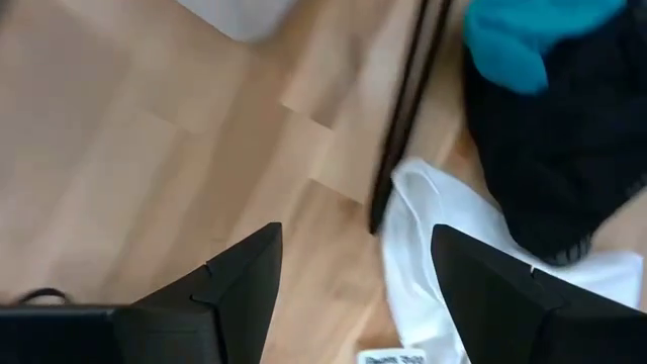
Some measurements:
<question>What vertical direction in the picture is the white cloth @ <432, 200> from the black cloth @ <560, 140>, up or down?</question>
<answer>down</answer>
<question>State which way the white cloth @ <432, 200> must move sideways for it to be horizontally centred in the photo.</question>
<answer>left</answer>
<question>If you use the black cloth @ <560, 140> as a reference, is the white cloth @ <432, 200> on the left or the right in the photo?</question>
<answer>left</answer>
